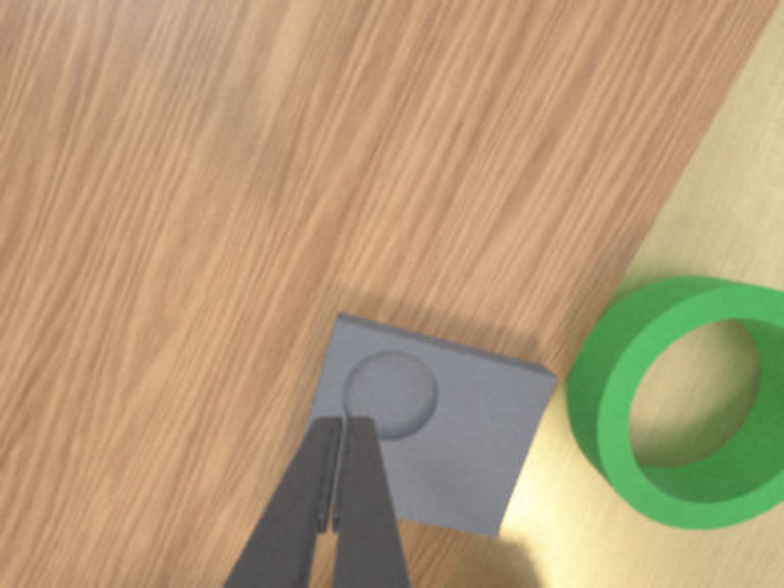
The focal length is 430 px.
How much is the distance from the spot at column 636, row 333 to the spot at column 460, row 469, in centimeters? 8.4
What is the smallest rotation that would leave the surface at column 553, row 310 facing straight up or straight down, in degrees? 0
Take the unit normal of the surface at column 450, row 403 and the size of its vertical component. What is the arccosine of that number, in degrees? 0
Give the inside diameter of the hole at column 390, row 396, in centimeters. 3.7
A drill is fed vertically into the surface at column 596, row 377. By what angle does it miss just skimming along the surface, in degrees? 0
